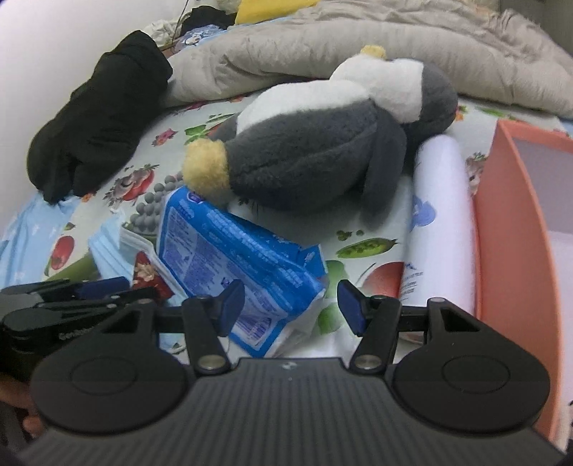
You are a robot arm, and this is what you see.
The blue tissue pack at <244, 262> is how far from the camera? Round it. approximately 7 inches
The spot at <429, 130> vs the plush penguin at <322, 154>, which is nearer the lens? the plush penguin at <322, 154>
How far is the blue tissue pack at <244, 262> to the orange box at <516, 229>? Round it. approximately 7 inches
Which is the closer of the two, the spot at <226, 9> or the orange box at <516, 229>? the orange box at <516, 229>
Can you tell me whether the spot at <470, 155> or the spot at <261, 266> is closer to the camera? the spot at <261, 266>
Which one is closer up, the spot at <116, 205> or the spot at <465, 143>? the spot at <465, 143>
